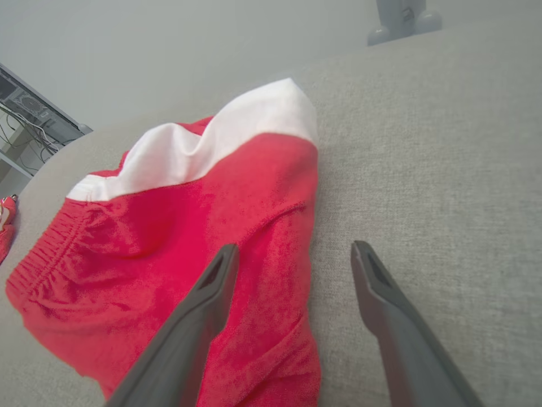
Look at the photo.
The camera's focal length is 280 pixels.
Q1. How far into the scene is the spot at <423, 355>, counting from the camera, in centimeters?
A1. 6.0 cm

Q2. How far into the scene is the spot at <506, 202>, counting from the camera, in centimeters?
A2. 11.4 cm

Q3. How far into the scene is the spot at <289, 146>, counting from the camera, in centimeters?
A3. 11.8 cm

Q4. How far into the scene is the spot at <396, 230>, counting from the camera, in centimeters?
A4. 12.9 cm

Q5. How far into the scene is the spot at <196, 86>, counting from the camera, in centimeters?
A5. 65.9 cm

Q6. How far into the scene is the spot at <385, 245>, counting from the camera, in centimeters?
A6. 12.7 cm

